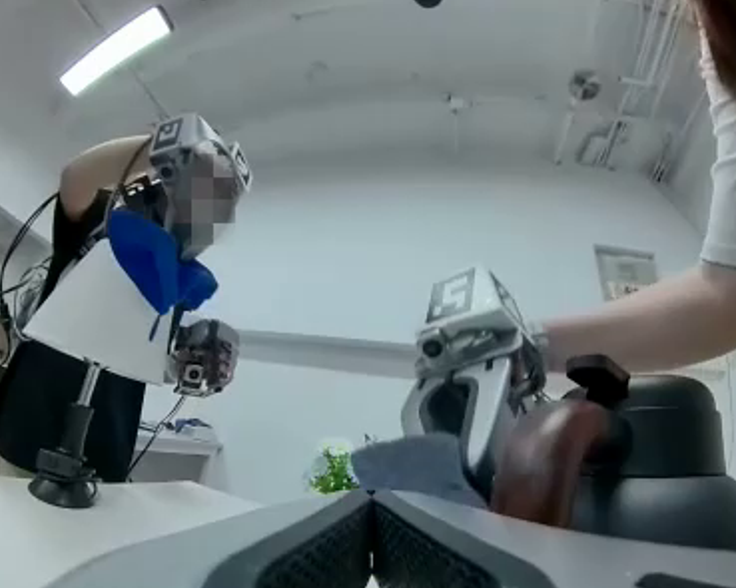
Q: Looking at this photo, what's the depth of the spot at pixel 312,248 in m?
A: Roughly 2.12 m
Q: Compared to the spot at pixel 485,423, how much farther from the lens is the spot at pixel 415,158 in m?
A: Roughly 2.20 m
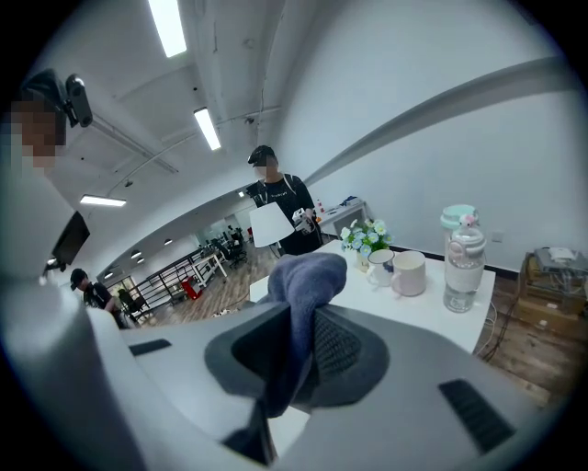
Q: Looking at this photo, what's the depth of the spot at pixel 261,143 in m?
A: Roughly 3.57 m
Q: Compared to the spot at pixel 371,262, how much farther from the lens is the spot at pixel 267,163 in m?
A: Roughly 0.46 m
